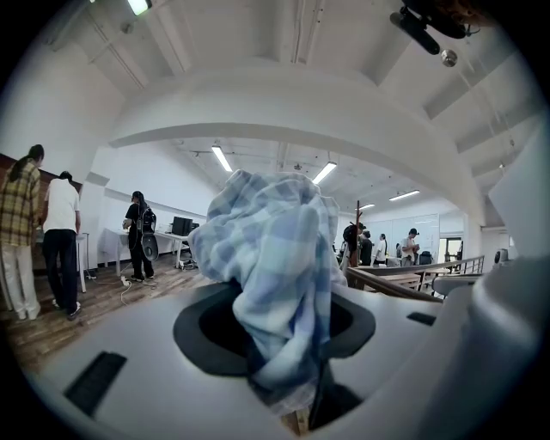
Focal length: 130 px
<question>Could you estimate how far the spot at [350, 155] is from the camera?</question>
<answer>1.19 m</answer>
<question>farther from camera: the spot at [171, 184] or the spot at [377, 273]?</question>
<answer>the spot at [171, 184]</answer>
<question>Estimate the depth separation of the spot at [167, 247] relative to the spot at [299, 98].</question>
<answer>2.18 m</answer>
